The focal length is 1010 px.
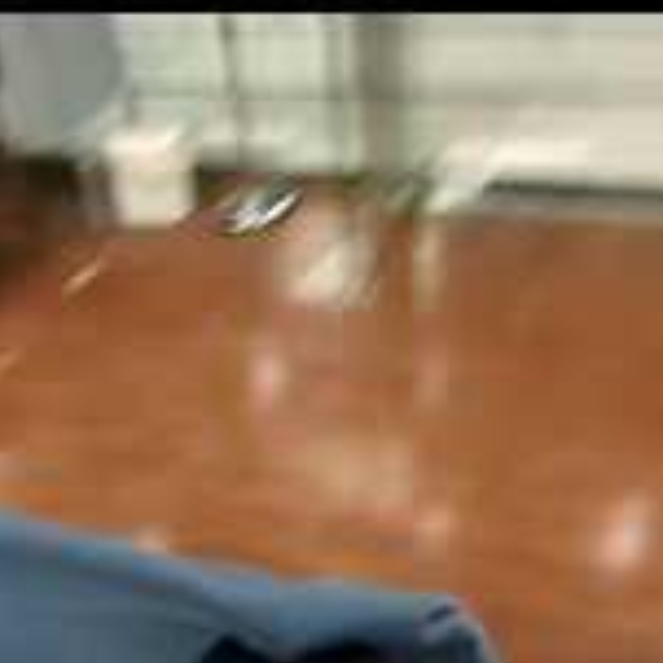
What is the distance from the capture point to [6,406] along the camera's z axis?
105.8 centimetres

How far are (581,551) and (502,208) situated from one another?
21.73 inches

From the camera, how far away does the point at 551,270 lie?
1147 mm

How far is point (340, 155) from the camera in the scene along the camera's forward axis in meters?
1.381

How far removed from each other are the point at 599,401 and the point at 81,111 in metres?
0.842

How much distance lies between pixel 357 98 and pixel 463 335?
408 millimetres

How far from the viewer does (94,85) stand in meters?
1.404

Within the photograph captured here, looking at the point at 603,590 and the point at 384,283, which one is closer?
the point at 603,590

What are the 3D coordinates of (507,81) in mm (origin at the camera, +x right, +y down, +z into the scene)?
(207, -294, 1245)

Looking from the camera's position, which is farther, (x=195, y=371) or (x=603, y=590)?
(x=195, y=371)

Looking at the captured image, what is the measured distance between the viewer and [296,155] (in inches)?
55.23

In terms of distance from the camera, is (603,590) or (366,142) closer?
(603,590)

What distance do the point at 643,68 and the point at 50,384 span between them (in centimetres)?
74.4

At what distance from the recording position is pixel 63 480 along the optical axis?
955 mm

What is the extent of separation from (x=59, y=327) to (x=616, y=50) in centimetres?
70.1

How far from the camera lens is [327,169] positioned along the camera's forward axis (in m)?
1.398

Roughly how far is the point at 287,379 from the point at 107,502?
9.02 inches

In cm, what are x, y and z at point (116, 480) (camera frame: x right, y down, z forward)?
(-20.6, 14.2, 94.6)

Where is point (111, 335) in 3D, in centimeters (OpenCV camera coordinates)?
(-25.0, 0.5, 114.0)

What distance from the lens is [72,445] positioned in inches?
39.19

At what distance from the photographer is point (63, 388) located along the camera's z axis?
107.1cm
